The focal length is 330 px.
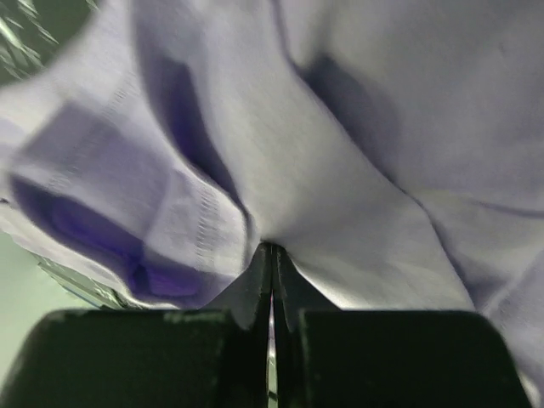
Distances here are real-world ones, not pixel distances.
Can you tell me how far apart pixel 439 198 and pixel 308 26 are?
0.176ft

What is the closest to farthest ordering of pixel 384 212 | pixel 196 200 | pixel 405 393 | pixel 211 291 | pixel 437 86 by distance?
1. pixel 405 393
2. pixel 437 86
3. pixel 384 212
4. pixel 196 200
5. pixel 211 291

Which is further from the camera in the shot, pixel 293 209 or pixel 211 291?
pixel 211 291

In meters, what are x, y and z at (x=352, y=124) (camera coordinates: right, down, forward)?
(0.020, -0.022, 0.087)

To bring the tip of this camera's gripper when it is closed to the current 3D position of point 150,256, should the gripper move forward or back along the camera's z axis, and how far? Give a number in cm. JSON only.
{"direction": "forward", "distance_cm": 2.6}

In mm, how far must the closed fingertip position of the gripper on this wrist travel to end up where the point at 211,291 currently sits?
53

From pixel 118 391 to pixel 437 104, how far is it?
0.248ft

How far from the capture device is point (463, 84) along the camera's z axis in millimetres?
67

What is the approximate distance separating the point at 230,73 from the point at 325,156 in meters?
0.035

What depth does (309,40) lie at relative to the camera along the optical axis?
76 millimetres

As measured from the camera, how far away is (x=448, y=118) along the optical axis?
0.239 feet

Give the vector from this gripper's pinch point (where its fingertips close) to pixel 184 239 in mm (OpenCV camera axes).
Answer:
(-42, -4, 12)

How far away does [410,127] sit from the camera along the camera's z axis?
78 millimetres

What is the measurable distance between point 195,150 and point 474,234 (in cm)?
9.4

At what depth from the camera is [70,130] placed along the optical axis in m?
0.137

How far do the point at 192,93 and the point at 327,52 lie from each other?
5.1 centimetres

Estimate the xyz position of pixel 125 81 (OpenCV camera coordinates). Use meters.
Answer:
(-0.053, -0.045, 0.116)

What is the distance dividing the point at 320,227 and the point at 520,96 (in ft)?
0.214

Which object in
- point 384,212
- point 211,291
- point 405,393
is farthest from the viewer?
point 211,291

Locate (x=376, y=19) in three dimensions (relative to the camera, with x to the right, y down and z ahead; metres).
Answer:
(0.020, -0.037, 0.065)

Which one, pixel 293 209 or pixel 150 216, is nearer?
pixel 293 209

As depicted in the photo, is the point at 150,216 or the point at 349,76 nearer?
the point at 349,76

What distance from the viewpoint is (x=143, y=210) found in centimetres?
15.7

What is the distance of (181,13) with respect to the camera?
0.293 ft

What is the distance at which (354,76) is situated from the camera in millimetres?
76

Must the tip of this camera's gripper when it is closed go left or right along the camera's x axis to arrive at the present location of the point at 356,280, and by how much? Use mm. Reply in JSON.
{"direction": "right", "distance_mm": 31}

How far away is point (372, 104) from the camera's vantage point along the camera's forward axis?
0.260ft
